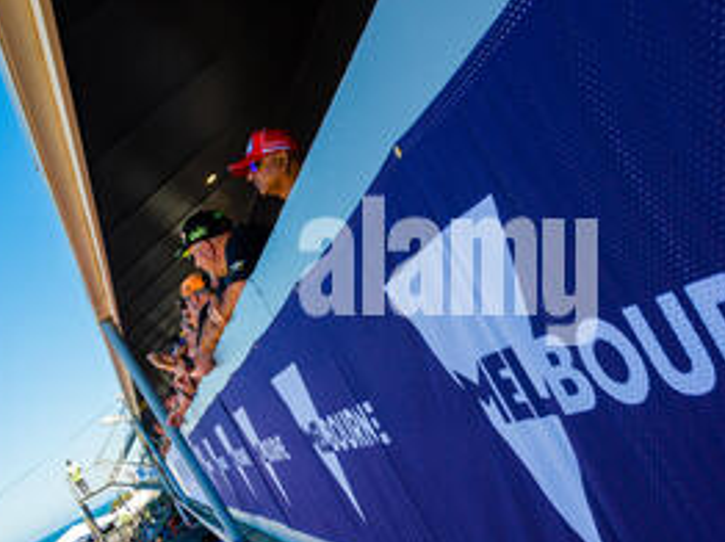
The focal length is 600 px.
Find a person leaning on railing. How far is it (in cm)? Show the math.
Location: (222, 272)
Endpoints: (203, 377), (225, 217)
Size in the image = √((225 - 203)² + (377 - 217)²) = 162 px
Physical size ≈ 84.3 cm
Depth = focal length × physical size / size in the image = 600 × 84.3 / 162 = 312.2 cm
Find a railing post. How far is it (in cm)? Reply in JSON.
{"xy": [170, 430], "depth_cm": 501.2}
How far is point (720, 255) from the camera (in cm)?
105.8
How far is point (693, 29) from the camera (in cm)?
100.9
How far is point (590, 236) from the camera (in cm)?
119.4
